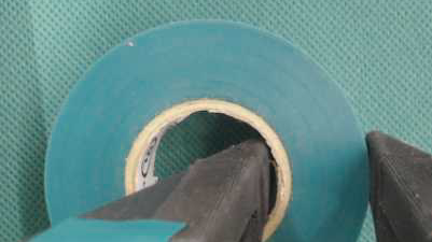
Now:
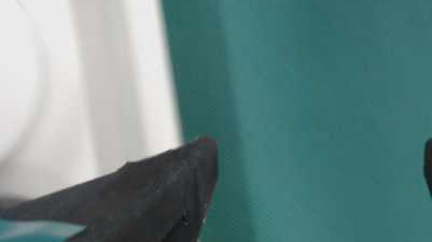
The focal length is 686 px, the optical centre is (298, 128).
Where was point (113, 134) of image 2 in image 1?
out of view
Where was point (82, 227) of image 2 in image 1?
on the gripper
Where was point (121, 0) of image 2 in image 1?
out of view
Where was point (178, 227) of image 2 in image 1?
on the gripper
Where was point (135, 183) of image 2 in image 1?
on the gripper
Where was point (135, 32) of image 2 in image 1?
out of view
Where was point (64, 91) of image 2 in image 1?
out of view
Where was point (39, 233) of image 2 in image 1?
on the gripper
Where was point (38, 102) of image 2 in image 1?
out of view
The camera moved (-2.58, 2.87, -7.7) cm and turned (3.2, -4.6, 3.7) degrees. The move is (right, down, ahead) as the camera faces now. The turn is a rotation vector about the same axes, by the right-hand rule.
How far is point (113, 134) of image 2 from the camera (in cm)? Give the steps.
Same point in image 1: out of view, so can't triangulate
Depth ~ 24.0 cm
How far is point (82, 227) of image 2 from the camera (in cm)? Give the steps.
Same point in image 1: it moves with the camera, so can't triangulate
Depth ~ 10.4 cm
